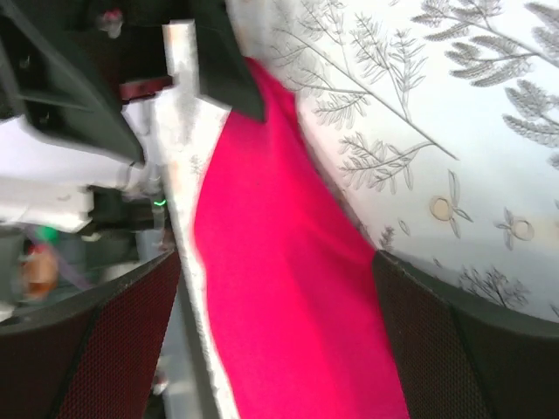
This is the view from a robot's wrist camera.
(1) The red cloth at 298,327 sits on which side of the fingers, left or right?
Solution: right
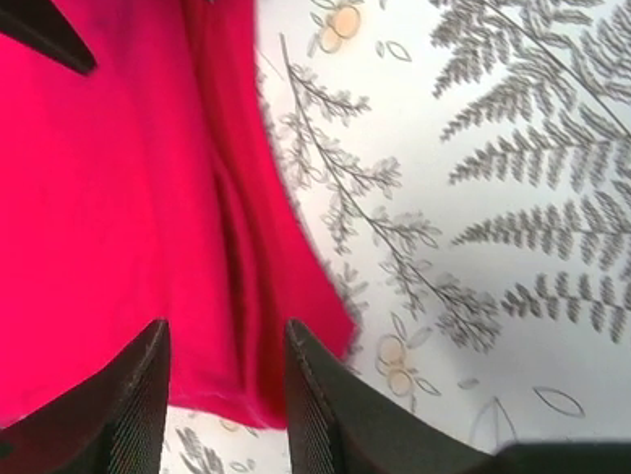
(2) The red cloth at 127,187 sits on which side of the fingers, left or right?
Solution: left
